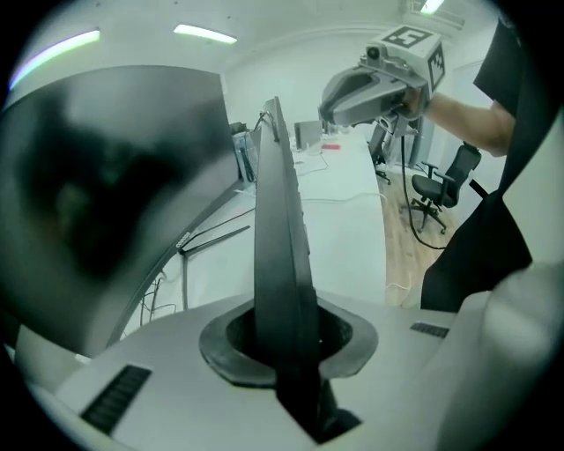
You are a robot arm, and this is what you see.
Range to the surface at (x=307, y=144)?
Approximately 1189 mm
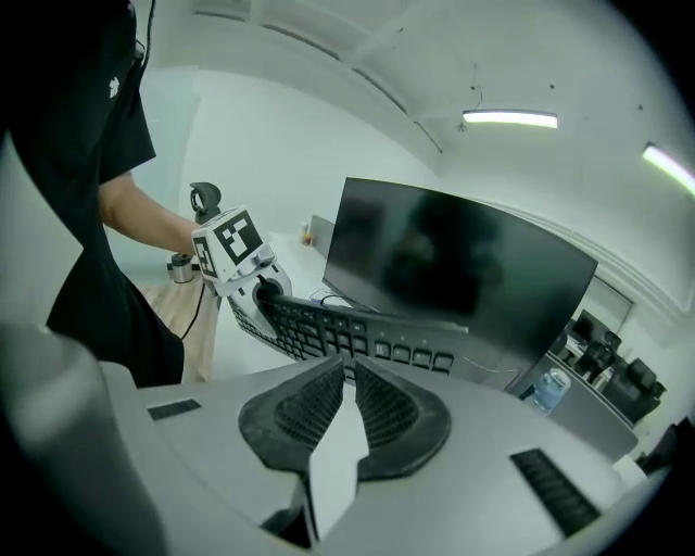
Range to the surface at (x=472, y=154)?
Approximately 2401 mm
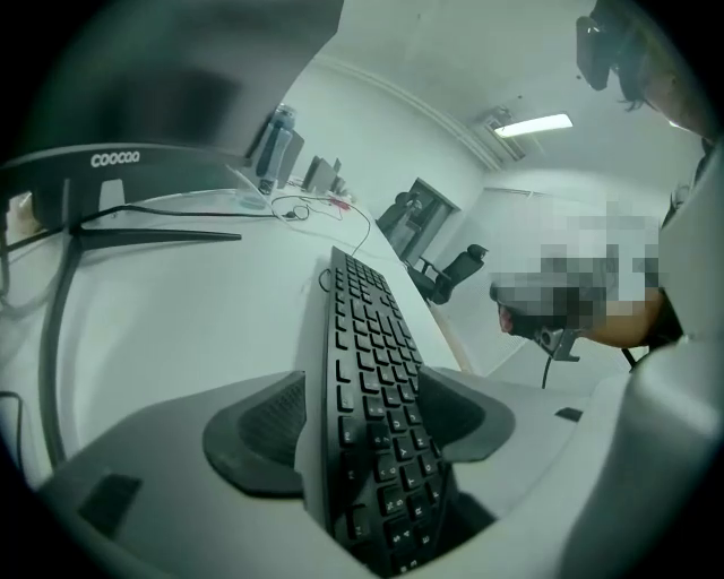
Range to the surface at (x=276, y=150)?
Approximately 302 mm
